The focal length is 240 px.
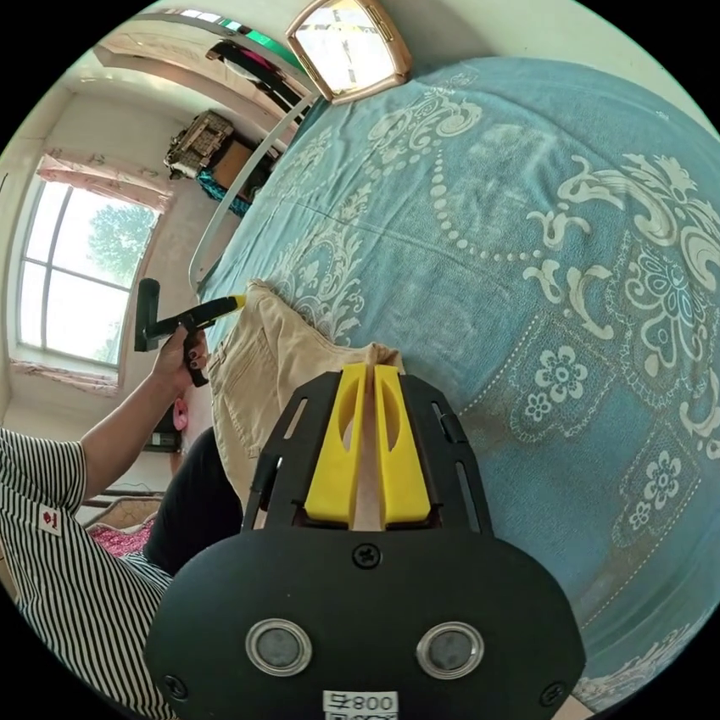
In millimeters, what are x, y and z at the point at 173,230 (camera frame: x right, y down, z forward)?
(-2376, -1689, 2258)

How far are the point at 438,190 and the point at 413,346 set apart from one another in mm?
197

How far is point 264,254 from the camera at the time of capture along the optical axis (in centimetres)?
51.0

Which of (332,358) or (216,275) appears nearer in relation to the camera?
(332,358)

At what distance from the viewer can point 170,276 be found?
2510 millimetres

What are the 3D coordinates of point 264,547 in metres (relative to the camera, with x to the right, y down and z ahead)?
(-0.023, 0.043, 0.042)

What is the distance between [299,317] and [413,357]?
0.178m

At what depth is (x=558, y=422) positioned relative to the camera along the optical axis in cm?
12.8

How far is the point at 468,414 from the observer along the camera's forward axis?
173mm

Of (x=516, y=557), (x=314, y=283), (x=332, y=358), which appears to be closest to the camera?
(x=516, y=557)

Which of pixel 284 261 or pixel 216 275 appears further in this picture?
pixel 216 275

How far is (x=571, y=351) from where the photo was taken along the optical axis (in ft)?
0.431

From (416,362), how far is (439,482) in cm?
15.6

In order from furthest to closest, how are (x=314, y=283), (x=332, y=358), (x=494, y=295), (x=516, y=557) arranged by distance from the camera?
(x=314, y=283) > (x=332, y=358) > (x=494, y=295) > (x=516, y=557)

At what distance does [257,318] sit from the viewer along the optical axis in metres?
0.378

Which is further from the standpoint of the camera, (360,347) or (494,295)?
(360,347)

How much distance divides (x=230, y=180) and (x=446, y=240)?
8.386 feet

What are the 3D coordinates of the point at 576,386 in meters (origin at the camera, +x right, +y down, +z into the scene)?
(0.151, 0.016, 0.125)

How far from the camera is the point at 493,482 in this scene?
0.146m

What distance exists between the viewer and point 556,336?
140 millimetres

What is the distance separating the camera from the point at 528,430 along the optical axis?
0.140 metres

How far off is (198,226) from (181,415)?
104.76 inches

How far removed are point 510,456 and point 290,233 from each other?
0.518 metres
